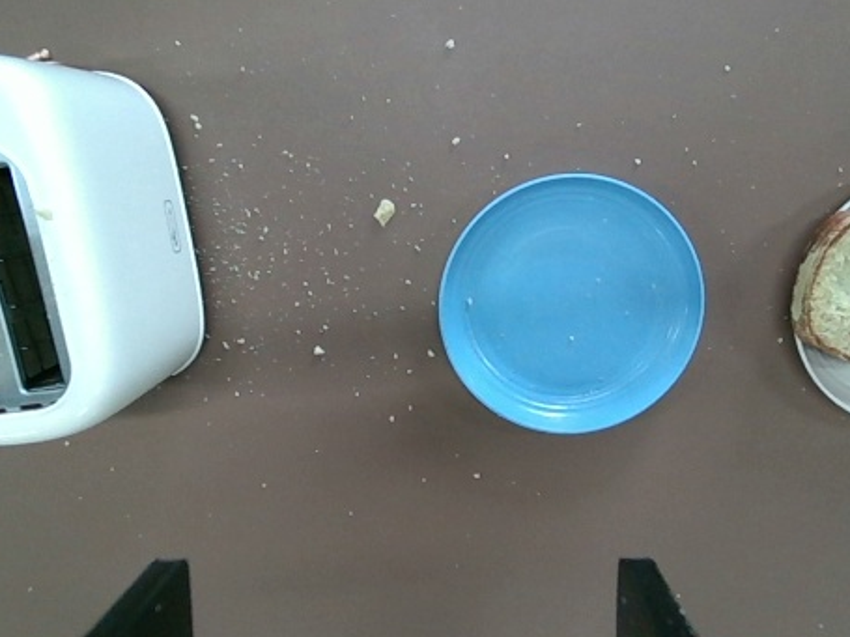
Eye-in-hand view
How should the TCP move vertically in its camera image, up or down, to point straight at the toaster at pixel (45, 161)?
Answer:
Up.
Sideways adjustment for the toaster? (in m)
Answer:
0.210 metres to the left.
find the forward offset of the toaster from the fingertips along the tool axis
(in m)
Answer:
Approximately 0.234 metres.
